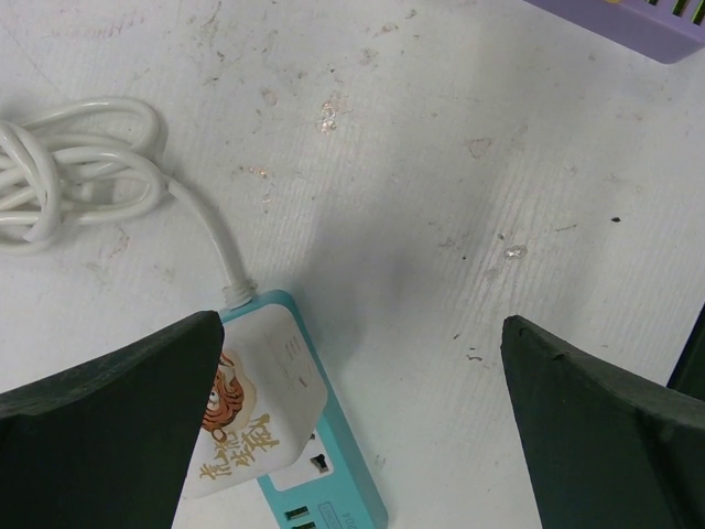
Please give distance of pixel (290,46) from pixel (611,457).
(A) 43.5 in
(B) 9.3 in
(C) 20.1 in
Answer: B
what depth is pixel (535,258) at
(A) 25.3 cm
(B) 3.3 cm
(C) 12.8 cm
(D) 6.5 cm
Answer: A
